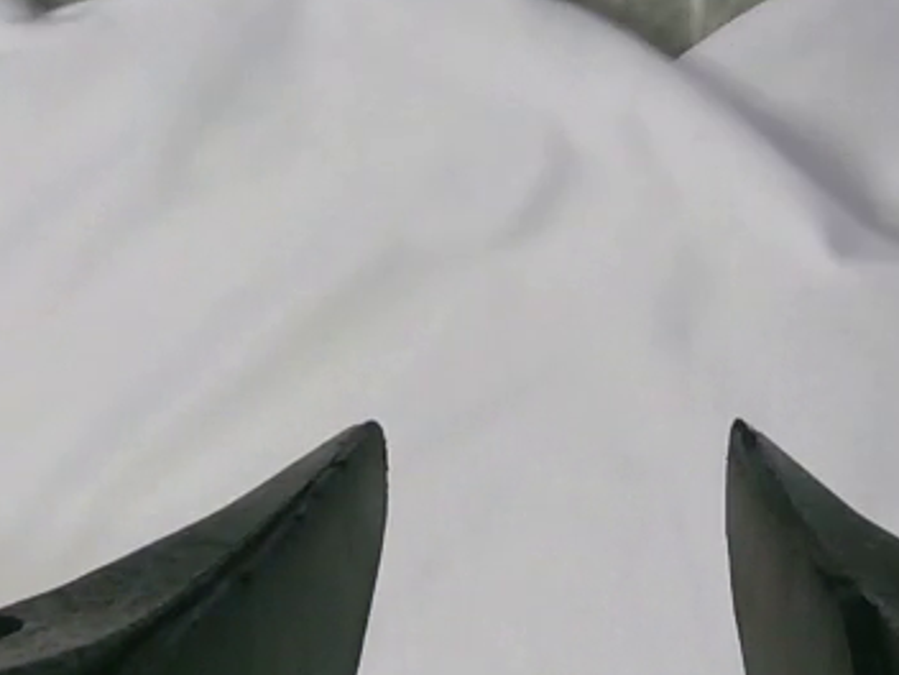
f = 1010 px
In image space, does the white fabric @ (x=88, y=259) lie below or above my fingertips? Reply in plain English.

In the shot, the white fabric @ (x=88, y=259) is above the fingertips.

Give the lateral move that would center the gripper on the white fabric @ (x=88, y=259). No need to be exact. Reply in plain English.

The left-right offset of the white fabric with respect to the end effector is 6 in left.

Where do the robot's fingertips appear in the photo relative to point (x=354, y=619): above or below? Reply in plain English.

In the photo, the robot's fingertips are above point (x=354, y=619).

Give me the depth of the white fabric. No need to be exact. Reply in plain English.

The depth of the white fabric is 12 in.

